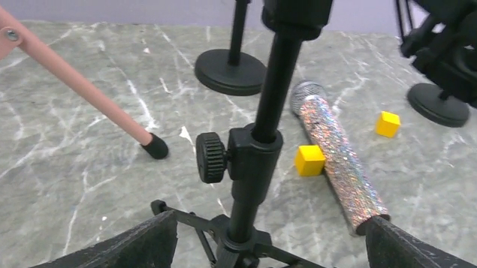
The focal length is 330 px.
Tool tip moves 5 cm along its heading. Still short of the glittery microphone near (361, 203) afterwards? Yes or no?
yes
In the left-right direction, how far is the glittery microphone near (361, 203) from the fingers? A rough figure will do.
For the glittery microphone near (361, 203): 8 cm right.
